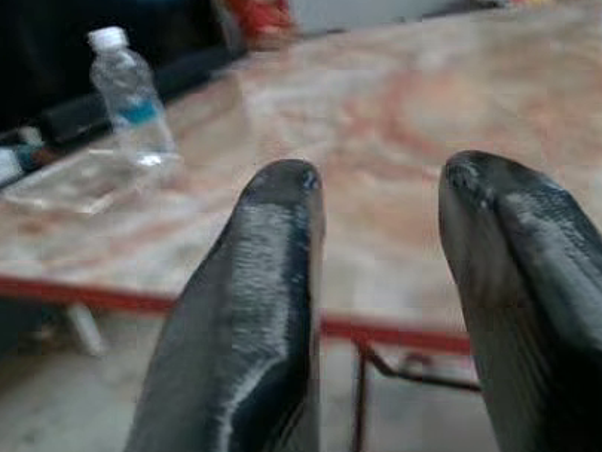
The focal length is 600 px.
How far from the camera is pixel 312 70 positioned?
41.77 inches

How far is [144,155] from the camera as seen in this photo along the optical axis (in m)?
0.69

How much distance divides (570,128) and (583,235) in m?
0.47

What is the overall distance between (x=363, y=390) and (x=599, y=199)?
751 millimetres

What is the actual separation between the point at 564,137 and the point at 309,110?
378mm

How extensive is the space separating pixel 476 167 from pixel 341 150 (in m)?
0.50

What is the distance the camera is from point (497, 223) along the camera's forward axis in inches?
2.81

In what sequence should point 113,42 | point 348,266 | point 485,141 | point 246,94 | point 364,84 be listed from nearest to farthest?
point 348,266
point 485,141
point 113,42
point 364,84
point 246,94

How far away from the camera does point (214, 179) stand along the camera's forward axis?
0.60 meters

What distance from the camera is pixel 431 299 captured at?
1.009 ft

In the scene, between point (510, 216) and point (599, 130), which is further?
point (599, 130)

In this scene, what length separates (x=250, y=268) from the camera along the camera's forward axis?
65 millimetres

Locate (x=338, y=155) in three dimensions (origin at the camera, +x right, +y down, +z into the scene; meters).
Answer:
(0.034, -0.066, 0.570)

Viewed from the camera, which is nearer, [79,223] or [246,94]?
[79,223]

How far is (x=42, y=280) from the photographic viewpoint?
0.47 metres

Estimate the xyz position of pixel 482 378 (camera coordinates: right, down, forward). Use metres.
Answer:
(0.026, 0.022, 0.087)

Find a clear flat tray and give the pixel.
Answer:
(73, 177)

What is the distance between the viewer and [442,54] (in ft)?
3.04
